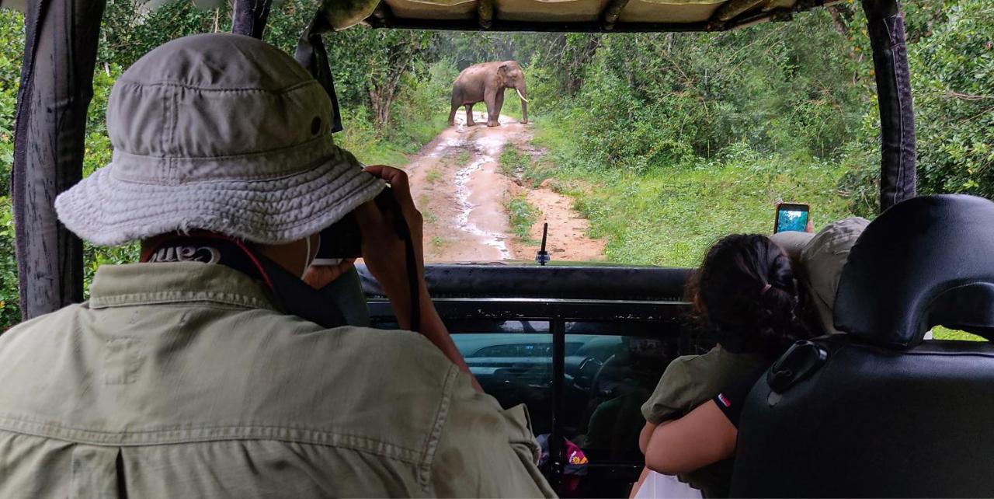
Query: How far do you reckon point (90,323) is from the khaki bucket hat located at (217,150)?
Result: 21.7 cm.
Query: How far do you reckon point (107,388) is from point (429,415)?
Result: 31.4 cm.
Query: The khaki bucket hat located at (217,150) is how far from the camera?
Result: 112.4 cm.
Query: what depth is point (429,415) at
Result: 104.9 cm.
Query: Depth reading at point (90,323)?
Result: 108.7 cm.
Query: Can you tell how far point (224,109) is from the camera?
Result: 112.0 cm.
